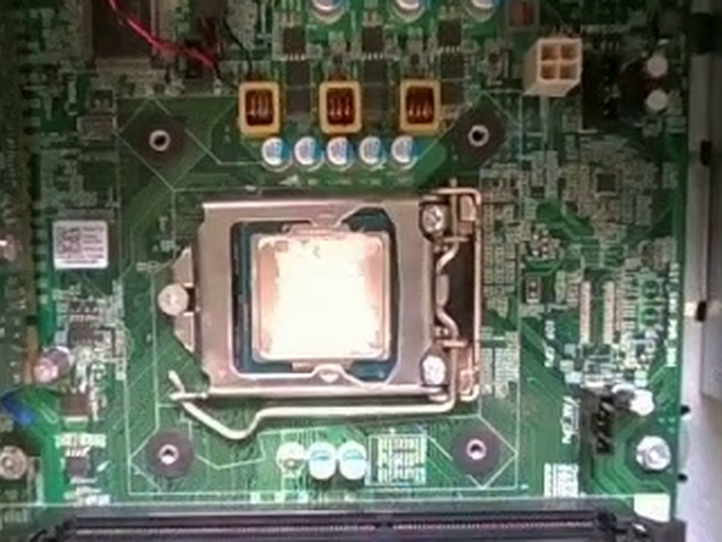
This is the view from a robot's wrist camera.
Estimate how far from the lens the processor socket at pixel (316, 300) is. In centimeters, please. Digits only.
20.9
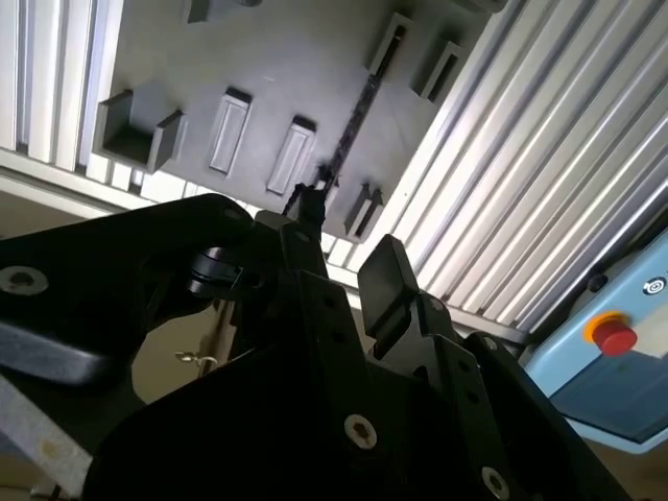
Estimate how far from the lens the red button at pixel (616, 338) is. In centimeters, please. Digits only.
32.5
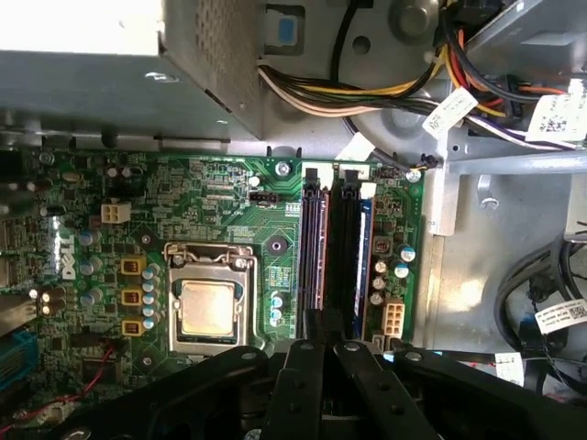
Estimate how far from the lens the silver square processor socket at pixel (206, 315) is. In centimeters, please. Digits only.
20.8
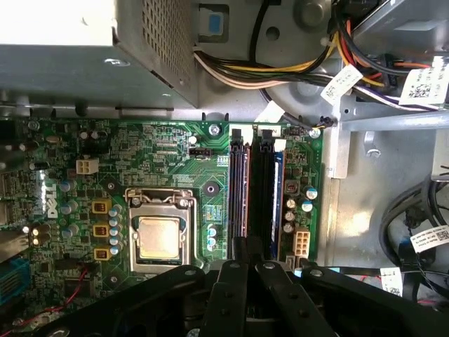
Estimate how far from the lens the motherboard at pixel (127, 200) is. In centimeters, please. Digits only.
20.4
